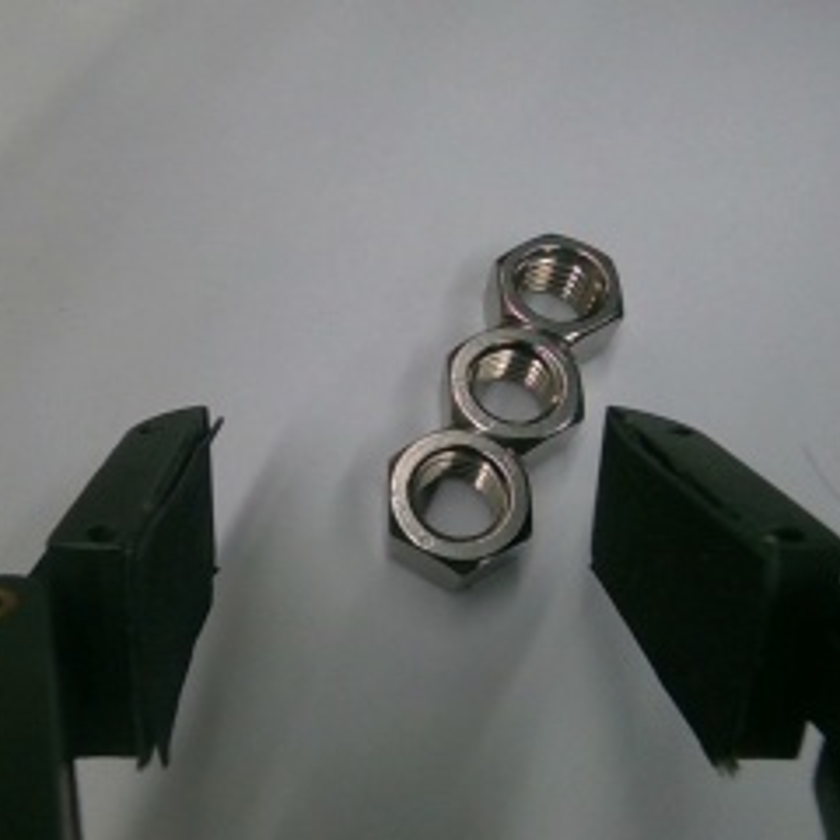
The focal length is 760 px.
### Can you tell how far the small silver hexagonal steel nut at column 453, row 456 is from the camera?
11.8cm.

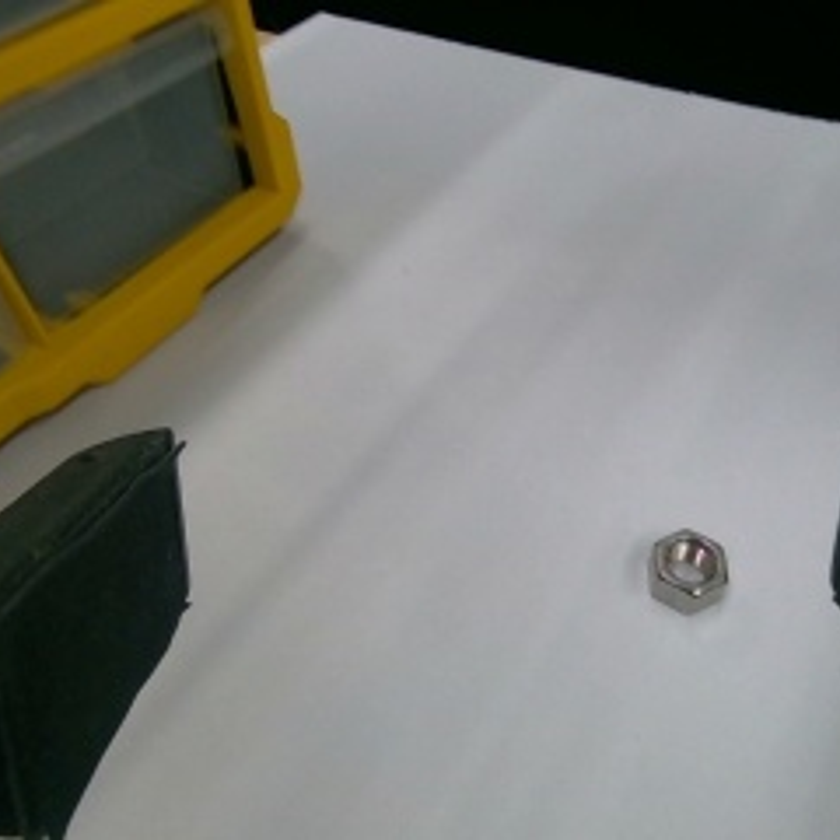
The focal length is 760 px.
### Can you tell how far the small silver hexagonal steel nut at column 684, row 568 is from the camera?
22.5cm.

